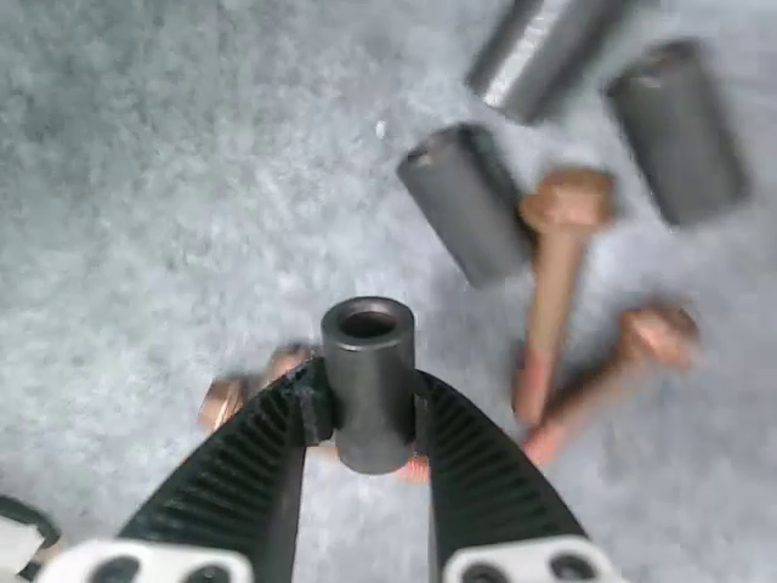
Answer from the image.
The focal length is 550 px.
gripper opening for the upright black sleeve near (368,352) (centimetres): 2
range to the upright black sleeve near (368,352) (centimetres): 11
